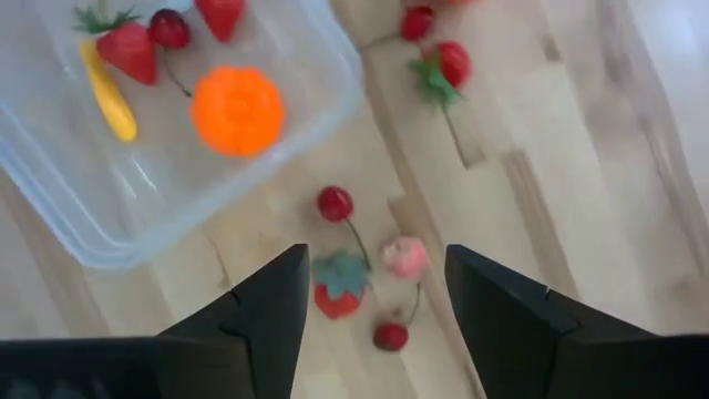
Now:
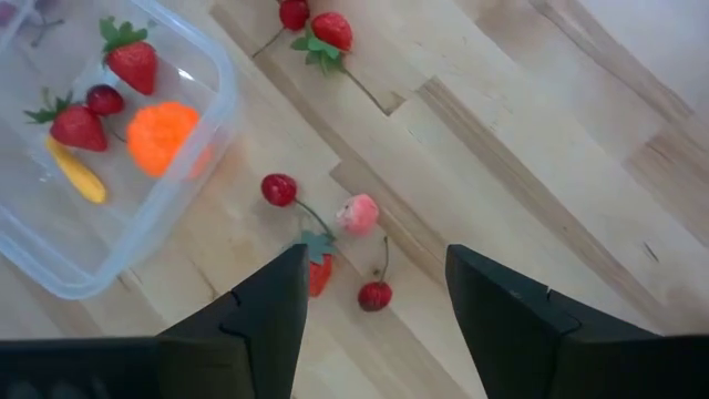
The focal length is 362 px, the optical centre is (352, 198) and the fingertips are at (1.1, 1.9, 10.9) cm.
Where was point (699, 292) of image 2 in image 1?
out of view
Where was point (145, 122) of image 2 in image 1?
[222, 86]
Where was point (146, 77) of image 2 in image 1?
[227, 21]
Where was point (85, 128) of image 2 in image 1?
[142, 56]
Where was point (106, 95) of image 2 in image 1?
[175, 25]
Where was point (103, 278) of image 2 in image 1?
[133, 255]
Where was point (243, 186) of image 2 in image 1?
[293, 182]
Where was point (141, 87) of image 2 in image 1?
[219, 32]
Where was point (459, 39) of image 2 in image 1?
[559, 121]
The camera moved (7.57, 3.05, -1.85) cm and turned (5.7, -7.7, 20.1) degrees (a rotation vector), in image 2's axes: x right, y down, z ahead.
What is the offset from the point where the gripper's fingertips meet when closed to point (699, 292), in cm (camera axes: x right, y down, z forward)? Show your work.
Same point in image 1: out of view, so can't triangulate
Estimated depth ≈ 22.5 cm
Right of the camera ≈ 21.8 cm
Down from the camera ≈ 5.9 cm
Offset = (right, down, depth) - fingertips = (21.8, 5.9, 22.5) - (1.1, 1.9, 10.9) = (20.7, 4.0, 11.6) cm
If I closed now, would that point be between the fingertips? no
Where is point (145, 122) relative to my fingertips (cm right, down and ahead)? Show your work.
Same point in image 1: (222, 86)
Lens distortion: small
With the camera's turn undone = (222, 86) rotated by (-5.7, 7.7, -20.1) degrees = (253, 167)
Shift in x = 253 - 145 = 108 px
Pixels from centre = 253 - 352 = -99 px
Depth = (focal length * move right - pixels from centre * move ahead) / shift = (362 * 7.57 - (-99) * (-1.85)) / 108 = (2740.34 - 183.15) / 108 = 2557.19 / 108 = 23.7 cm
Right of the camera = (x - centre x) * depth / focal length = (145 - 352) * 23.7 / 362 = -13.6 cm
Down from the camera = (y - centre y) * depth / focal length = (122 - 198) * 23.7 / 362 = -5.0 cm
Offset = (right, down, depth) - fingertips = (-13.6, -5.0, 23.7) - (1.1, 1.9, 10.9) = (-14.7, -6.9, 12.8) cm
If I closed now, would that point be between the fingertips? no
